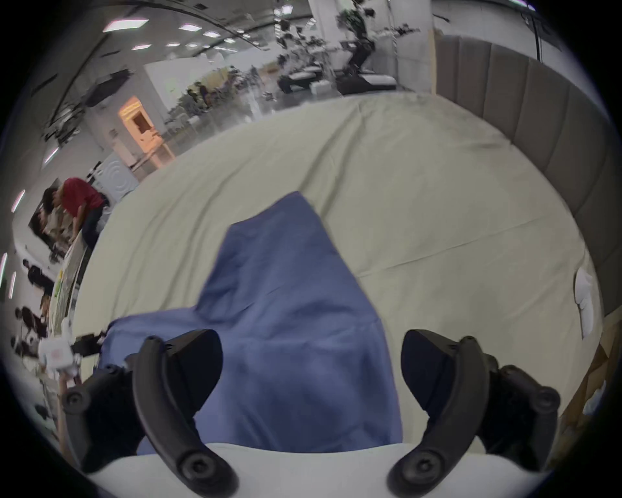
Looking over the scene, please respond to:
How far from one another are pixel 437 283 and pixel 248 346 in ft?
0.737

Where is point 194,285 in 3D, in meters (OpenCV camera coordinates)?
(-0.177, 0.055, 0.242)

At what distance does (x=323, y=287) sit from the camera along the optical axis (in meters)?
0.204

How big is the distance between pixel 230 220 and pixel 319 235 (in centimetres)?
16.6

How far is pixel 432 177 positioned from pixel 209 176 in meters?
0.512

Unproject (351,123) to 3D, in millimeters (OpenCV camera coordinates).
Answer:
(110, -345, 420)

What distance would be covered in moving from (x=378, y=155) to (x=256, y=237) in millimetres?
273

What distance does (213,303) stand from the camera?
21.8 cm

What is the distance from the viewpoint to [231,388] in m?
0.157

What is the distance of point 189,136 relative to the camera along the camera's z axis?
3021 mm

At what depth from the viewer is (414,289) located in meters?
0.179

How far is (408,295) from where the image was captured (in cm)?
17.8

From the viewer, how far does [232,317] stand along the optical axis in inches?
8.03

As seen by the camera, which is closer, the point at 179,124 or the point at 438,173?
the point at 438,173

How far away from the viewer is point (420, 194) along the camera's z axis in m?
0.245

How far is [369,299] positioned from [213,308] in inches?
7.69

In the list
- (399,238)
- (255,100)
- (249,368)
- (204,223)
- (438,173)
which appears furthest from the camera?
(255,100)

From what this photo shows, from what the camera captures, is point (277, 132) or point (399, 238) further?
point (277, 132)

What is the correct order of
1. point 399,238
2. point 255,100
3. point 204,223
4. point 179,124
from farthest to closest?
point 179,124, point 255,100, point 204,223, point 399,238

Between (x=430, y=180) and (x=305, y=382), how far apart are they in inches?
13.33

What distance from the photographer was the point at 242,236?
0.877 feet

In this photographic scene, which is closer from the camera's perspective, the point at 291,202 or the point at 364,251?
the point at 364,251

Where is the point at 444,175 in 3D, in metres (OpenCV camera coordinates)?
(0.239, -0.132, 0.256)
